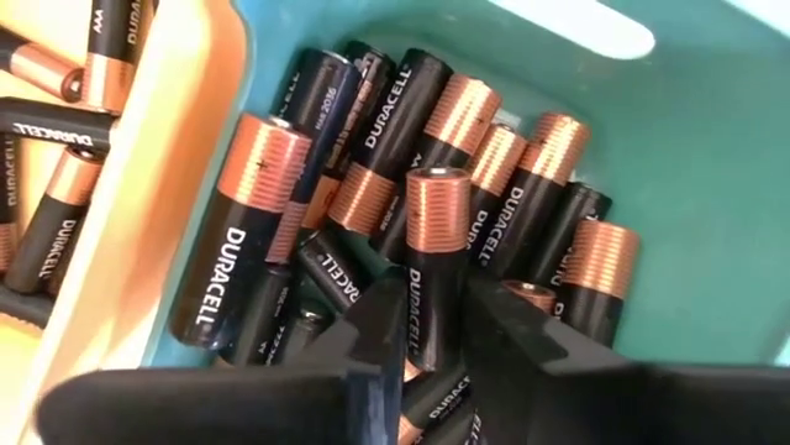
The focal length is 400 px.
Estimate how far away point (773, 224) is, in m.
0.068
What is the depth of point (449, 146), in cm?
9.5
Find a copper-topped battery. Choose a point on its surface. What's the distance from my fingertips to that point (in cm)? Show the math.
Where the fingertips would meet: at (431, 289), depth ≈ 10.9 cm
Copper-topped battery: at (541, 294), depth ≈ 9.5 cm
Forward = object depth − fingertip depth = 9.5 − 10.9 = -1.4 cm
Right of the fingertips ≈ 2.5 cm
Down from the fingertips ≈ -0.1 cm
Total distance = √(forward² + right² + down²) = √((-1.4)² + 2.5² + (-0.1)²) = 2.9 cm
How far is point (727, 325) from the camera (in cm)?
7.3
